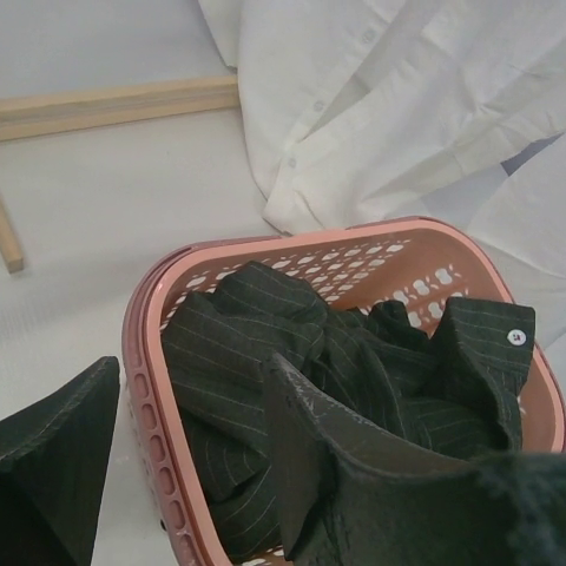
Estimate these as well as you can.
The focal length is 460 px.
Which direction, right or left, takes the gripper farther from the container @ column 418, row 262?
Answer: left
Which vertical direction in the frame gets the dark cloth @ column 441, row 392 over to the container @ column 418, row 262?
Answer: up
Which way — left or right — should the gripper slide to avoid the dark cloth @ column 441, row 392?
Answer: left
